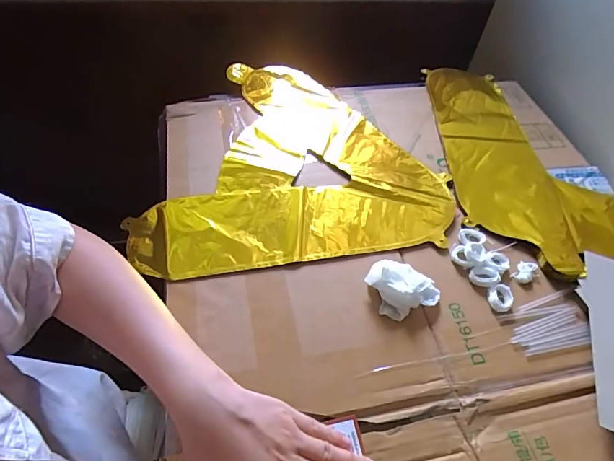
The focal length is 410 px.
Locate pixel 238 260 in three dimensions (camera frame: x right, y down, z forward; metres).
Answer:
(-0.073, 0.032, 0.436)

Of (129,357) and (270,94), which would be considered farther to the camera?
(270,94)

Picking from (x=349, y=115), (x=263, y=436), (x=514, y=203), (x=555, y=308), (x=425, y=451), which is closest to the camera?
(x=263, y=436)

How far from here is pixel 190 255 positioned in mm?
437

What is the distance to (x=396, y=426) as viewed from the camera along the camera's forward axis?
34.9cm

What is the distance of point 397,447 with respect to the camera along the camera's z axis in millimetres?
339

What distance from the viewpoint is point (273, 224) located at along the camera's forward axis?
0.466 metres

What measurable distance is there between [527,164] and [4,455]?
0.622 meters

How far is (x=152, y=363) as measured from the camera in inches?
11.67

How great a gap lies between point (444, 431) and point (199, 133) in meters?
0.463

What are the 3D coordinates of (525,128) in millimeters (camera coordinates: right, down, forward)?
(332, -154, 625)

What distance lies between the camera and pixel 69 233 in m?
0.345

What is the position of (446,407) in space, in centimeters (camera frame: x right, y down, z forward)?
(12.3, 15.6, 36.1)

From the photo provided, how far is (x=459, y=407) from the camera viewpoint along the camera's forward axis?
14.23 inches

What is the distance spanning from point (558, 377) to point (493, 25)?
84.2cm

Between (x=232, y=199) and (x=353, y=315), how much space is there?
0.653ft

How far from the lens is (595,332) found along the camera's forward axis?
0.411m

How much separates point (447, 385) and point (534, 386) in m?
0.083

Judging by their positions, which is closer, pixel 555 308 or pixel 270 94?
pixel 555 308

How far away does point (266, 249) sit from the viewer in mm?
445

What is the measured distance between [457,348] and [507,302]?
7.7 centimetres

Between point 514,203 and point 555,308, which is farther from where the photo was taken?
point 514,203

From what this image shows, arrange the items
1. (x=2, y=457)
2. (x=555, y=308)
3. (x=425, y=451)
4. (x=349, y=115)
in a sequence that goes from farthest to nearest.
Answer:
(x=349, y=115) > (x=555, y=308) > (x=425, y=451) > (x=2, y=457)
